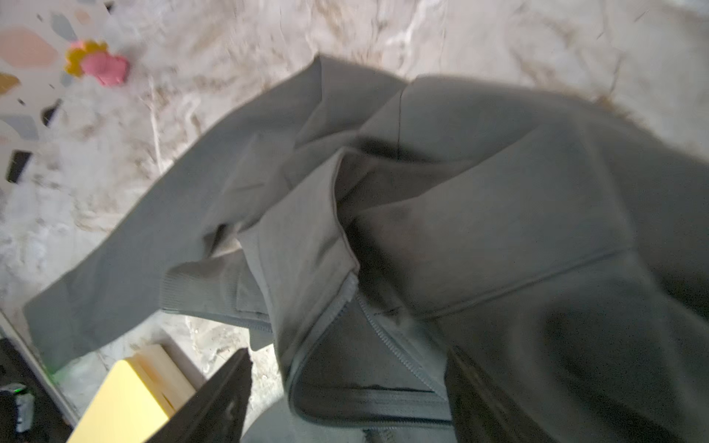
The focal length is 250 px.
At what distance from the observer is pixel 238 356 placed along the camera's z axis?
8.7 centimetres

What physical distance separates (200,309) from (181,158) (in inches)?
8.40

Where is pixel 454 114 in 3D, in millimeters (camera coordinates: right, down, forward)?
(70, -65, 165)

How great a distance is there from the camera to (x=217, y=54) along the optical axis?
31.8cm

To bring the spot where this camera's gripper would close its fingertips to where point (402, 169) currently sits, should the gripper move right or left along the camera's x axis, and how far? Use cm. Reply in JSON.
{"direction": "right", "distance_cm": 3.9}

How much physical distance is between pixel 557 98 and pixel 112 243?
486 mm

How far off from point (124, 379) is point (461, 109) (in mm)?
356

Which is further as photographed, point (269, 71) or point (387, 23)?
point (269, 71)

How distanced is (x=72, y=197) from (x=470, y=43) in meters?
0.526

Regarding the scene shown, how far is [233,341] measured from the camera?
24.8cm

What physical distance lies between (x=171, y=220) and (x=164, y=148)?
9.1cm

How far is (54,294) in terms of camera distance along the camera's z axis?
1.047 feet

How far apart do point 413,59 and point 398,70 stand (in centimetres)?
1.7

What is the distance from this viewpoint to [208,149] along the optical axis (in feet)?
0.955

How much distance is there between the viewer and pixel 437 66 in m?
0.240

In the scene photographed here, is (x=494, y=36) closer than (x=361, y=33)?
Yes

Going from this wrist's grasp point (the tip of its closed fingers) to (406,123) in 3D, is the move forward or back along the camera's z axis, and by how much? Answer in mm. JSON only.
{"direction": "forward", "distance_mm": 80}

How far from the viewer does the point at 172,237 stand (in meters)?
0.287

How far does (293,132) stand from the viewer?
264 millimetres

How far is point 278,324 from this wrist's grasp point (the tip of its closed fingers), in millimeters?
34

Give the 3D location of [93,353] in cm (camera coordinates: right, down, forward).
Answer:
(-30.0, 14.8, 29.2)

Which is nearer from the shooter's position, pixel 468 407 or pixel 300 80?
pixel 468 407

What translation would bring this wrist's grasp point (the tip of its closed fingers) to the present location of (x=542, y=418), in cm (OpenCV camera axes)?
(7.7, 2.3, 0.3)

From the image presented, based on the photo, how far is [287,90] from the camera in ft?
0.903

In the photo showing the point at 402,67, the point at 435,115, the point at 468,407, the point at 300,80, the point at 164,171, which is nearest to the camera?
the point at 468,407

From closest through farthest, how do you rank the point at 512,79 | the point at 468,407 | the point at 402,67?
the point at 468,407 < the point at 512,79 < the point at 402,67

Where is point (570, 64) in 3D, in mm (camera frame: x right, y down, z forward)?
(187, -122, 210)
